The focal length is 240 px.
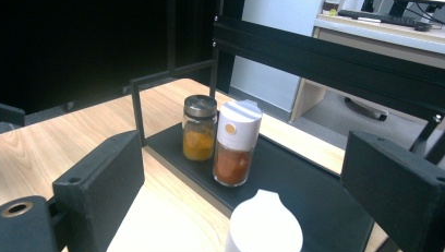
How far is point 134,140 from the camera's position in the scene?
0.282 ft

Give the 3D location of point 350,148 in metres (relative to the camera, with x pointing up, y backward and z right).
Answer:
(-0.009, -0.097, 0.052)

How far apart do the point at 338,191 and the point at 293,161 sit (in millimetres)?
91

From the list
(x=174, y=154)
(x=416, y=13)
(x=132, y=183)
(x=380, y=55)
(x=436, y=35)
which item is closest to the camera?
(x=132, y=183)

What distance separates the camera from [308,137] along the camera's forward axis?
0.549m

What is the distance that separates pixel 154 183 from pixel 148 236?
9.2 cm

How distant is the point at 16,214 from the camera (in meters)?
0.052

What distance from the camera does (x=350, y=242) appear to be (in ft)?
1.050

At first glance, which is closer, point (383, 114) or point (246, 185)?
point (246, 185)

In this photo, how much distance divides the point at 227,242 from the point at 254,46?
0.336 m

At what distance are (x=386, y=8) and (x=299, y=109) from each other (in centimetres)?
93.1

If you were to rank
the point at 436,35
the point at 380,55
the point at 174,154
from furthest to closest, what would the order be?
the point at 436,35 → the point at 174,154 → the point at 380,55

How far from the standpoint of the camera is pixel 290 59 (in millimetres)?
389

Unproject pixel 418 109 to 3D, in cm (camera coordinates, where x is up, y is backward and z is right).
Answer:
(2.1, -29.9, 24.8)

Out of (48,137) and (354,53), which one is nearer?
(354,53)

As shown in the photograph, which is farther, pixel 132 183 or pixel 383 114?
pixel 383 114

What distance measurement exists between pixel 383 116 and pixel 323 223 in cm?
212.8

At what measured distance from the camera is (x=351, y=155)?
0.097 metres

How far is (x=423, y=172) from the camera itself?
6.7cm

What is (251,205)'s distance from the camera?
0.205m

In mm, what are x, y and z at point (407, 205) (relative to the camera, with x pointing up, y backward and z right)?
(-24, -71, 55)

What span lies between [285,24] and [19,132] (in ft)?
5.267

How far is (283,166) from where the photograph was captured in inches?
17.40
